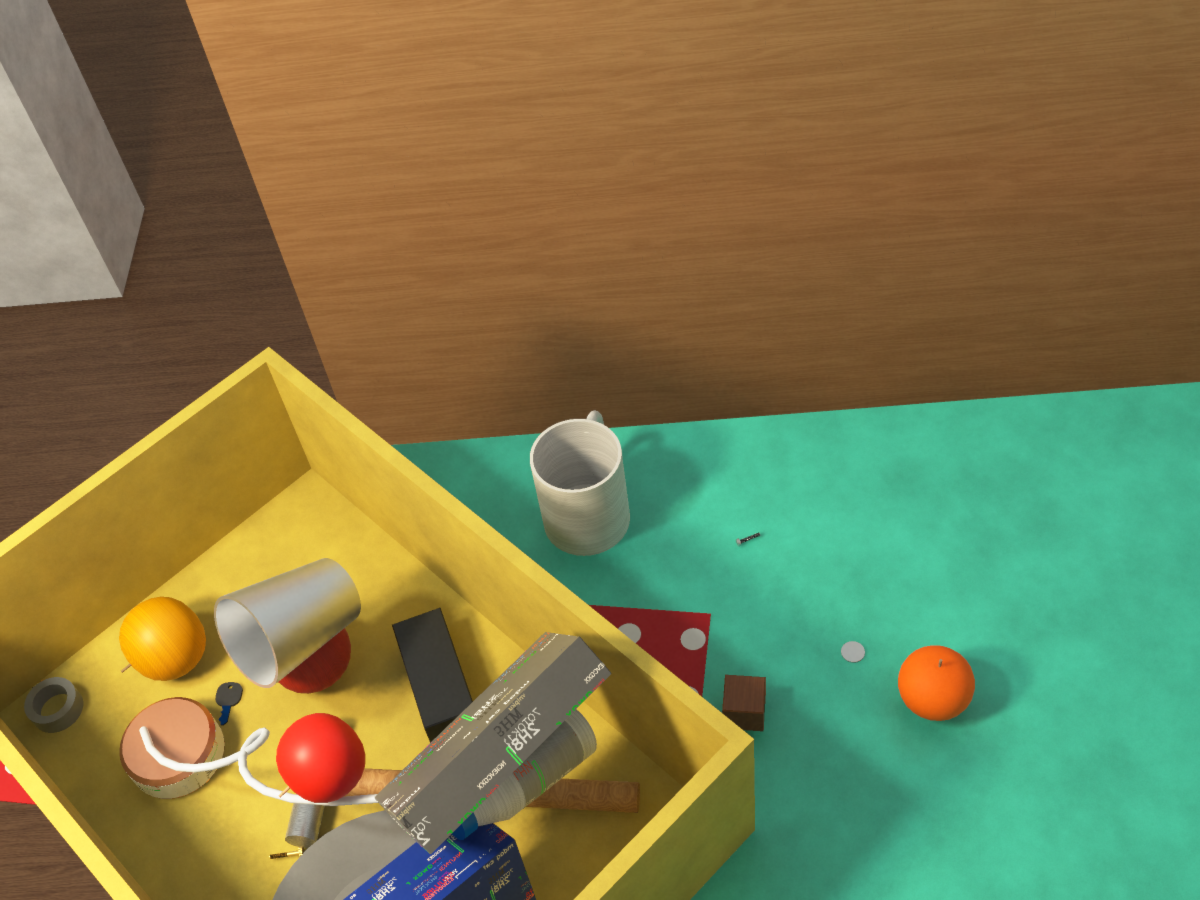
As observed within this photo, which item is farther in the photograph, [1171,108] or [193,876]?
[1171,108]

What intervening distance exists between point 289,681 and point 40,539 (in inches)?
9.80

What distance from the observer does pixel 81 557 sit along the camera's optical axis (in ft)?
4.187

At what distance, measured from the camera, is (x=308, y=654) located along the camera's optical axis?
1.180 m

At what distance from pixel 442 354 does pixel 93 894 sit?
0.859 meters

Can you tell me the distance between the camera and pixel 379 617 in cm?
133.0

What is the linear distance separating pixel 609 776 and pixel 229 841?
33.0 centimetres

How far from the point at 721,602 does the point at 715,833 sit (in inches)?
10.52

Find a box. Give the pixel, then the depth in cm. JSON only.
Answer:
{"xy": [492, 738], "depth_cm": 102.0}

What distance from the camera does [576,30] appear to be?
4.810 feet

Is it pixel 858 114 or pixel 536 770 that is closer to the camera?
pixel 536 770

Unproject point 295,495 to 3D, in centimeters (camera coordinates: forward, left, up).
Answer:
(142.8, 30.8, -4.6)

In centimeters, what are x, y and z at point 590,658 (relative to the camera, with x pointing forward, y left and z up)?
(104.9, 0.7, -15.5)

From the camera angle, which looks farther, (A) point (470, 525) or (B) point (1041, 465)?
(B) point (1041, 465)

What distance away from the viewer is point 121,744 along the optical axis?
123.6 centimetres

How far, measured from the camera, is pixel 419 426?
1.979 meters

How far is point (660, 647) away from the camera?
50.65 inches

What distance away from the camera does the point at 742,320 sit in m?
1.823
